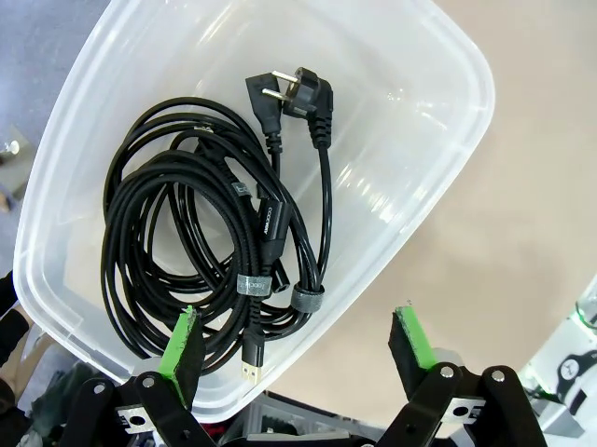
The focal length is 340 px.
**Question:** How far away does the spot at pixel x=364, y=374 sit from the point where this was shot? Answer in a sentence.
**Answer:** Its depth is about 0.369 metres.

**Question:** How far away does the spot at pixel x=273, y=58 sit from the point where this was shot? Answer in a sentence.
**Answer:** Its depth is about 0.246 metres.

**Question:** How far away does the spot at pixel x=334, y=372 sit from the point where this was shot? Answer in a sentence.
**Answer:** Its depth is about 0.366 metres.

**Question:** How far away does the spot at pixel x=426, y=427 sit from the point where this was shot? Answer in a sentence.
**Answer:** Its depth is about 0.070 metres.

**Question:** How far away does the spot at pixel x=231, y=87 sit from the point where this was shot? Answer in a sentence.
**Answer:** Its depth is about 0.253 metres.

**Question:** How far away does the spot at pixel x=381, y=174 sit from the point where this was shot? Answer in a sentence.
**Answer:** Its depth is about 0.263 metres.

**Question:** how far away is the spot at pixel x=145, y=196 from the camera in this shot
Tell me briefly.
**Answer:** Around 0.222 metres.

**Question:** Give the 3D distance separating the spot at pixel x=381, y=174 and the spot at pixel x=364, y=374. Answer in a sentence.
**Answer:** I get 0.241 metres.

